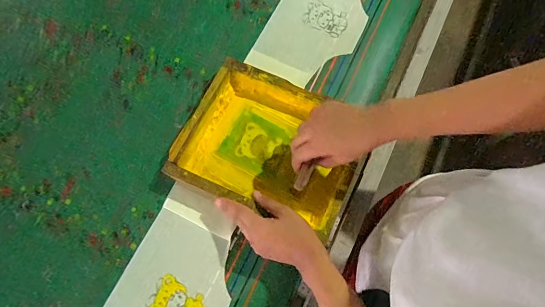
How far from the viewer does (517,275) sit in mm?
270

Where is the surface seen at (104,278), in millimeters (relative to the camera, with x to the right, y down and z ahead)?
(-283, 210, 609)

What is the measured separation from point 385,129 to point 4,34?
0.726 metres

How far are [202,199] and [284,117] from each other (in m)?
0.213

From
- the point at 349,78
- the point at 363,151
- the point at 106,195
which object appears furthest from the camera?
the point at 349,78

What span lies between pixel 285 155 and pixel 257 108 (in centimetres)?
10.5

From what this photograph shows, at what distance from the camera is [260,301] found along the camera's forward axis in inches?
23.14

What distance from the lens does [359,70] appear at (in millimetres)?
709

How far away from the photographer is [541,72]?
424 mm

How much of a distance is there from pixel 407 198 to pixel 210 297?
1.165ft

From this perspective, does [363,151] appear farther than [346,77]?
No

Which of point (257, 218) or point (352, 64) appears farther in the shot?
point (352, 64)

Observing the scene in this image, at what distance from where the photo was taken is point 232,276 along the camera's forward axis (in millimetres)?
598

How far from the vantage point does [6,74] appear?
0.676 meters

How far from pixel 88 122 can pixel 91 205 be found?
0.157 metres

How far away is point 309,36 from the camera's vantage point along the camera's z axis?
0.734m

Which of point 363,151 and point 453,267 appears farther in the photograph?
point 363,151

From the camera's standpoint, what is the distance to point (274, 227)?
0.546 meters

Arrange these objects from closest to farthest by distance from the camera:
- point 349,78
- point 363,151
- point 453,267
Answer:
point 453,267 < point 363,151 < point 349,78

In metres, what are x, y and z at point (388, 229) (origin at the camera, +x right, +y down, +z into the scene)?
(0.174, 0.114, 0.543)

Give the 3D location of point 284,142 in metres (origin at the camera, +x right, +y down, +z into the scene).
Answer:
(0.022, -0.020, 0.664)

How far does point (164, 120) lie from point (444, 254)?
1.703ft

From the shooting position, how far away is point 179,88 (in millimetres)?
686
